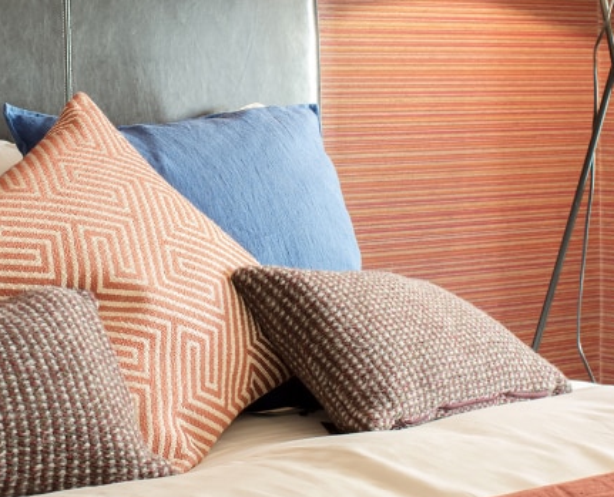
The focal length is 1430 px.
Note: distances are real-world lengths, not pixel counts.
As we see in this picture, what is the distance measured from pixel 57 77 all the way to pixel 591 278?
1.65m

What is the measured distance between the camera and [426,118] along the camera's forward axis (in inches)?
130

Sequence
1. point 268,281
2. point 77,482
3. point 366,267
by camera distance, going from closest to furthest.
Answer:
point 77,482 → point 268,281 → point 366,267

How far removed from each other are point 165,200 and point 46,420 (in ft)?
1.63

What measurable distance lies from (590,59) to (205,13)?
4.08 ft

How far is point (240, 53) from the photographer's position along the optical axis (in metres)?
2.75

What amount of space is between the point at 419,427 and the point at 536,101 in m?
1.79

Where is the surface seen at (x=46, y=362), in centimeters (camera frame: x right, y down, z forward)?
(-30, 13, 163)

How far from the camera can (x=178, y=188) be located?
2.20 metres

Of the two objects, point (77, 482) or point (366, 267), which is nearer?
point (77, 482)

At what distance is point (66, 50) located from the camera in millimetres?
2562

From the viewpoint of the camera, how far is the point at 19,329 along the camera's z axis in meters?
1.65

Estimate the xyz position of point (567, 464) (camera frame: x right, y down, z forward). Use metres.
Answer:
(0.30, 0.25, 1.68)

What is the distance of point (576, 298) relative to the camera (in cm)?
363

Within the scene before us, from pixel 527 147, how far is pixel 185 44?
1.13 m

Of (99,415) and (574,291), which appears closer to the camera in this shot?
(99,415)

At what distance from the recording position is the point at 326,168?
2.43m

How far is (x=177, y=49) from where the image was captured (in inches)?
106

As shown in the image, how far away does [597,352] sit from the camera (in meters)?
3.68

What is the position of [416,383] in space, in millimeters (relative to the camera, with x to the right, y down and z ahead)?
(146, 180, 1924)

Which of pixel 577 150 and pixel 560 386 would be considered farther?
pixel 577 150

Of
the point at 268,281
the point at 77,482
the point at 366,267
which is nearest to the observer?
the point at 77,482

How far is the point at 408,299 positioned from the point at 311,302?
159mm
